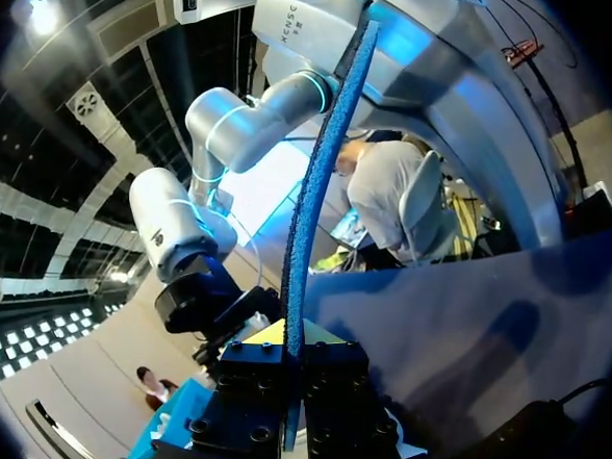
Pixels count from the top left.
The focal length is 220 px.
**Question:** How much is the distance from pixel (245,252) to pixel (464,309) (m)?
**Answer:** 2.274 m

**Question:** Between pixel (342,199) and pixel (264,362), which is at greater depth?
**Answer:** pixel (342,199)

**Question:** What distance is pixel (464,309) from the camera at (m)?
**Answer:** 0.220 m

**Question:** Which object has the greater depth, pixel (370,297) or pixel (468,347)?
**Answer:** pixel (370,297)

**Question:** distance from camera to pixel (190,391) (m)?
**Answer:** 0.491 m

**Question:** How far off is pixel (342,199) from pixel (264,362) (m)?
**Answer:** 2.073 m

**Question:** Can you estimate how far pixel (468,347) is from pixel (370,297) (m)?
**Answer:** 0.296 m

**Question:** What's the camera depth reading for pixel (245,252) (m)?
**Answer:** 2.316 m

